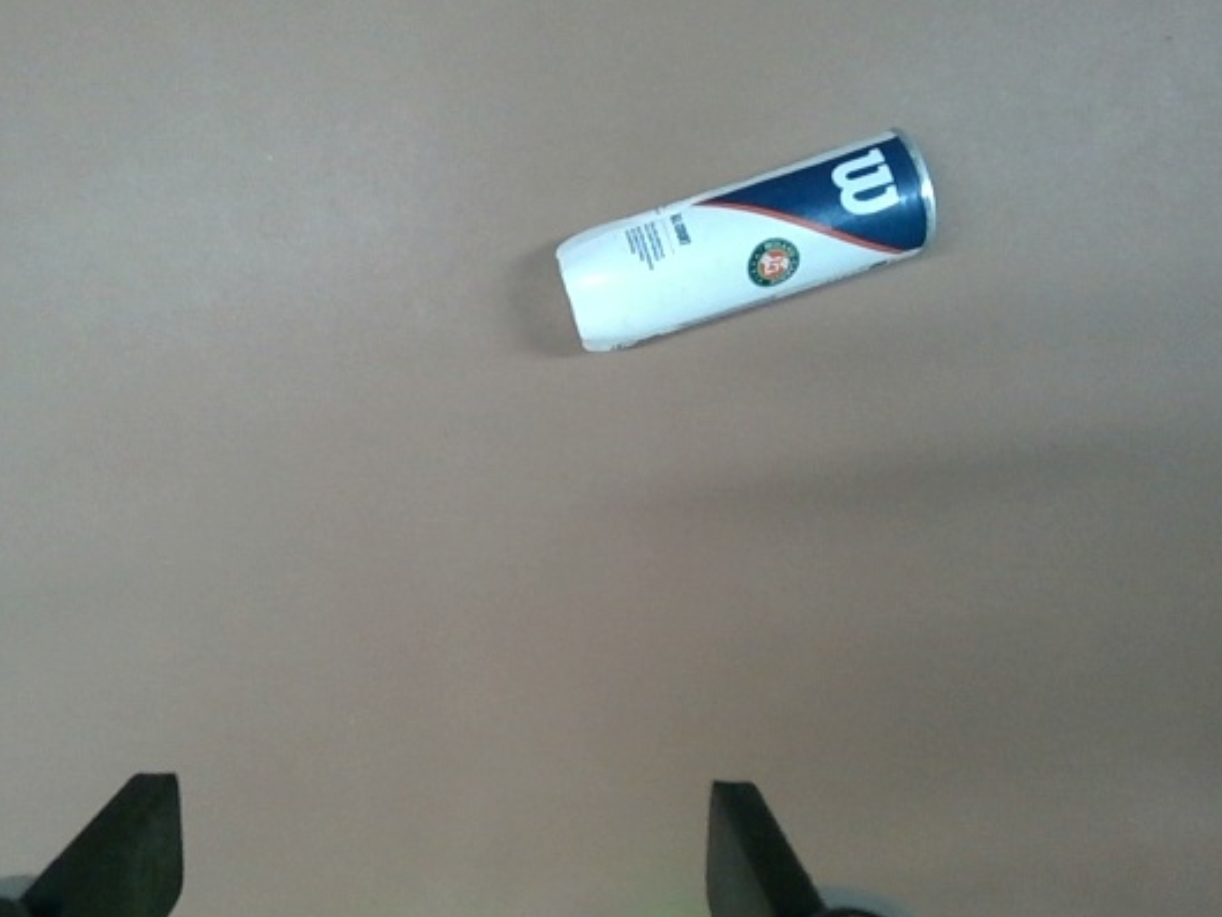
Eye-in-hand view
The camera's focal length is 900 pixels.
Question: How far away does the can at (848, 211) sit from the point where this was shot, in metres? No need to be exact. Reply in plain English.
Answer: The range from the camera to the can at (848, 211) is 0.50 m.

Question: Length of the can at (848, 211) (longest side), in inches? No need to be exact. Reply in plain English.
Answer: In real life, the can at (848, 211) is about 8 in long.

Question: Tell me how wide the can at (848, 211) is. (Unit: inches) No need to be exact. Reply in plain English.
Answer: The can at (848, 211) is approximately 3 in in width.

